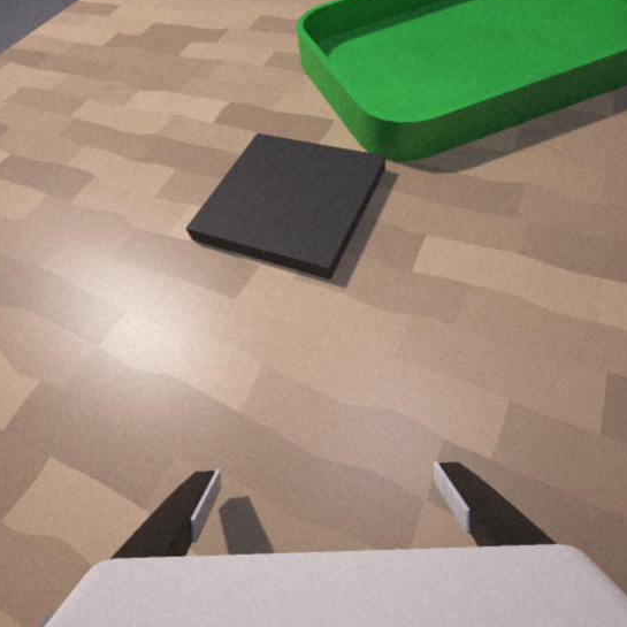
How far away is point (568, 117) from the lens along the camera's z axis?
0.650 feet

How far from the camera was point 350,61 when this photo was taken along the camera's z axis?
0.243 m

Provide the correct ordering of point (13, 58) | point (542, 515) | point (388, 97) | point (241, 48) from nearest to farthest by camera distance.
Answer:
point (542, 515) < point (388, 97) < point (241, 48) < point (13, 58)

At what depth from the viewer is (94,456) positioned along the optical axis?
13.7 centimetres

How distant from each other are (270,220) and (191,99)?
13.0 cm

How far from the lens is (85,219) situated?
201 mm

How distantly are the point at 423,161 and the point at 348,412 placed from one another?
0.129 metres

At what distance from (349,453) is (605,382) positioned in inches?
3.40

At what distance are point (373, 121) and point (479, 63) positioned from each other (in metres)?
0.093

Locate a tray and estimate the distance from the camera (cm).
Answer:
(461, 61), 22.9 cm

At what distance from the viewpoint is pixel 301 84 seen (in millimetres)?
241

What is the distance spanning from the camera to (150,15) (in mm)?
318

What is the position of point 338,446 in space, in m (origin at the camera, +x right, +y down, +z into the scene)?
(0.008, 0.043, 0.129)

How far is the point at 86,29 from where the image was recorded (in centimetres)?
31.8

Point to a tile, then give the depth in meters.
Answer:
(290, 203), 0.178 meters

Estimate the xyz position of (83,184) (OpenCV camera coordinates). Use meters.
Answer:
(-0.125, -0.070, 0.215)

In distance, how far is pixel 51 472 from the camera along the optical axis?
13.5cm

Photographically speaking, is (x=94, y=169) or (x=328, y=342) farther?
(x=94, y=169)

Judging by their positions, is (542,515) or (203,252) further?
(203,252)
